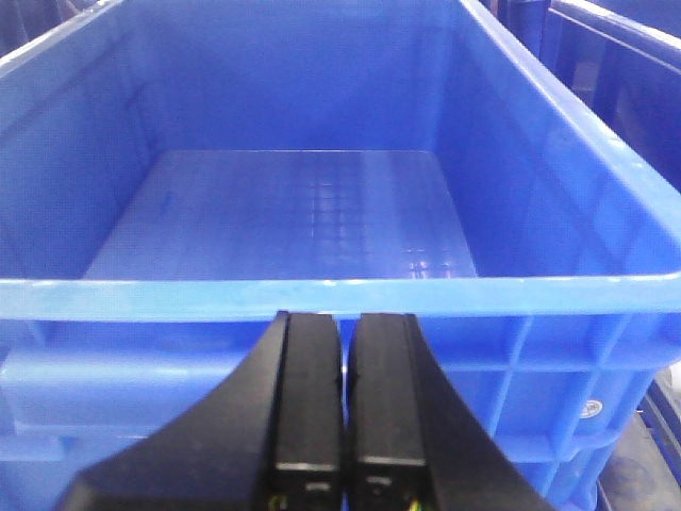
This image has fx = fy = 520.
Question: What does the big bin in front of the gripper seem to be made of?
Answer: Hard plastic

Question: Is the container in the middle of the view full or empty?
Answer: It looks empty.

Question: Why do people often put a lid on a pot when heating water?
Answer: A lid traps heat and steam, so the water boils faster.

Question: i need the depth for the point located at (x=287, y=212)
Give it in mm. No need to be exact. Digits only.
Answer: 460

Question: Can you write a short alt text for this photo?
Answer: A black two-fingered gripper points toward an open blue bin, with more blue bins nearby.

